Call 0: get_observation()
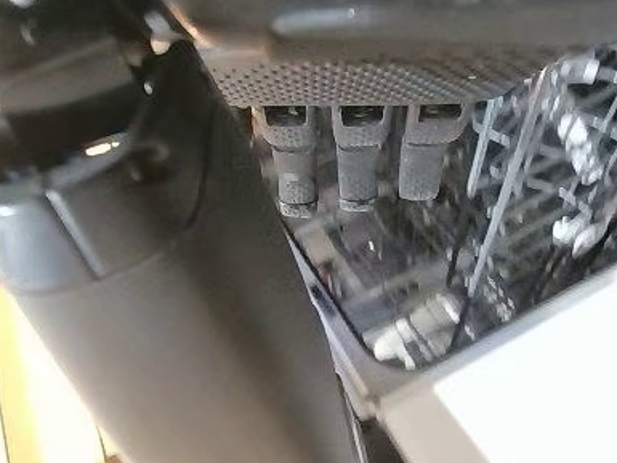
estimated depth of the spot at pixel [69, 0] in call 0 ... 0.052 meters
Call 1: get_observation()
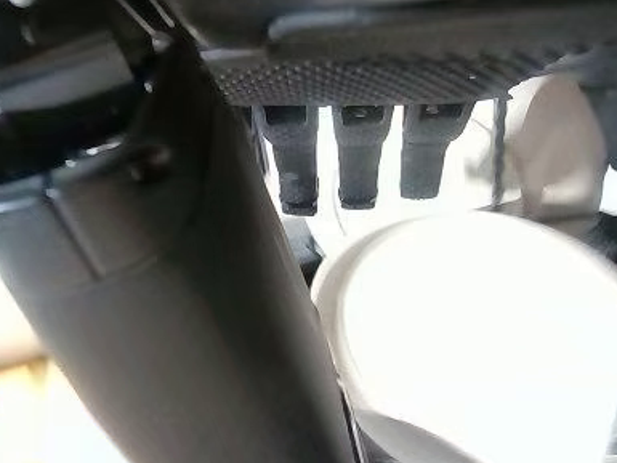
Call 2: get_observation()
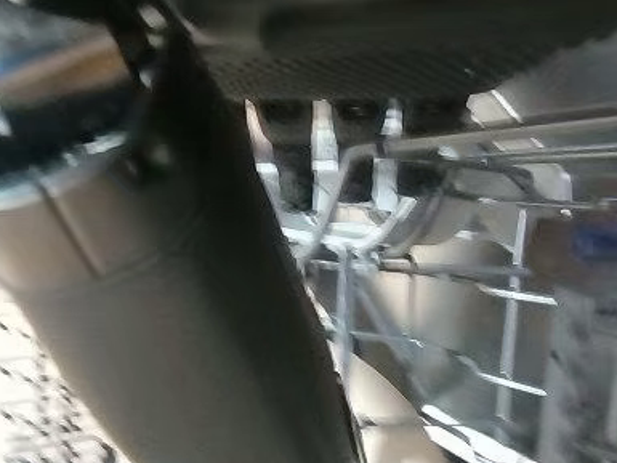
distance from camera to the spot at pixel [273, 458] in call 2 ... 0.072 meters
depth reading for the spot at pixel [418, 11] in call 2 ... 0.065 meters
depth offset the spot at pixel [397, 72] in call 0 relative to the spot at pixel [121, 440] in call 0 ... 0.023 meters
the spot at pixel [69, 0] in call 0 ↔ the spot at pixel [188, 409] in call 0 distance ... 0.049 meters
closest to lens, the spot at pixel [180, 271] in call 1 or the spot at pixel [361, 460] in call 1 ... the spot at pixel [180, 271] in call 1
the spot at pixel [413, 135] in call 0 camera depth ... 0.127 meters
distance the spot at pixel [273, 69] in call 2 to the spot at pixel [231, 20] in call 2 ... 0.015 meters
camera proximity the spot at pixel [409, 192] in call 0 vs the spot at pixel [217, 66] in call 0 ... the spot at pixel [217, 66] in call 0
